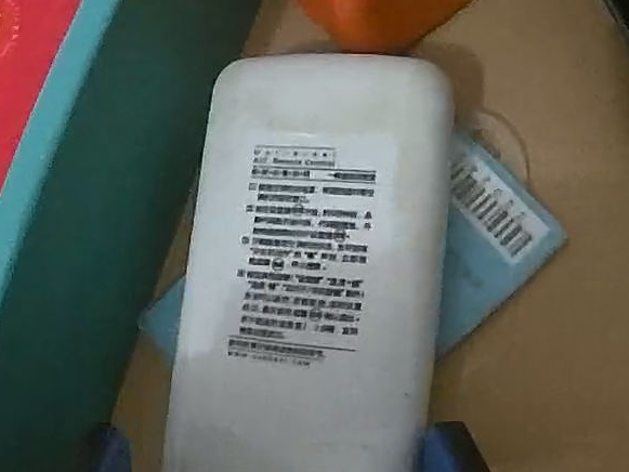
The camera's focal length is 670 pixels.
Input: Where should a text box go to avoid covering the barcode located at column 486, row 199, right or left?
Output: left
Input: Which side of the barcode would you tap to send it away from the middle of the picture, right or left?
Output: left
